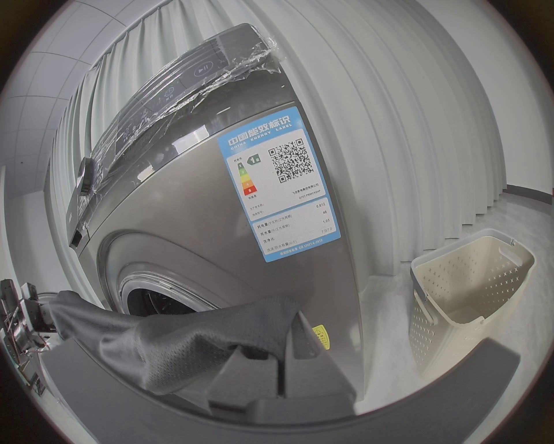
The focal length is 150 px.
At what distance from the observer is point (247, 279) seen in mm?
145

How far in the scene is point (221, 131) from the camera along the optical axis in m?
0.110

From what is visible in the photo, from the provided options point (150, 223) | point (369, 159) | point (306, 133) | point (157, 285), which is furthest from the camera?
point (369, 159)

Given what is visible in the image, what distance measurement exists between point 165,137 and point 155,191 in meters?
0.056

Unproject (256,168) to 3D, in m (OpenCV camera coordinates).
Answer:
(-0.017, -0.043, 0.116)

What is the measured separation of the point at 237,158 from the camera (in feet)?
0.378

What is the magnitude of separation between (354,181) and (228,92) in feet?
2.336

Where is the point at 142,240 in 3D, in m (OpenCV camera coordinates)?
(-0.173, 0.024, 0.153)

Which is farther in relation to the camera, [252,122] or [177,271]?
[177,271]

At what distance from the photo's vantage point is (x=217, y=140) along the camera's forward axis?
0.112 metres

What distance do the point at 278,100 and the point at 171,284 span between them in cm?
23.8

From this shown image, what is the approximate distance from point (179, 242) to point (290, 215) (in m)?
0.120

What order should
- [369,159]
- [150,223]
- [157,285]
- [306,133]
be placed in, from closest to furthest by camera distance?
[306,133] → [150,223] → [157,285] → [369,159]

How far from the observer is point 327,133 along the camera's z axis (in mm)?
607

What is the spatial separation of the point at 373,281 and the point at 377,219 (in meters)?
0.360

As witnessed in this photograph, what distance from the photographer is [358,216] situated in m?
0.687

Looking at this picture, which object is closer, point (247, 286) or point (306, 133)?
point (306, 133)

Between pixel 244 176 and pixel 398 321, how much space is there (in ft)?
2.577

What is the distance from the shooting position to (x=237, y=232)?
131 mm

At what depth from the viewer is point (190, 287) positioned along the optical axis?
16.3cm

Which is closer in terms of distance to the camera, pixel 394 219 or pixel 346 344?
pixel 346 344

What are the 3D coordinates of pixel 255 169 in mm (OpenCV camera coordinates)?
(-17, -42, 117)

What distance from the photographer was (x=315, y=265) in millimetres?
132
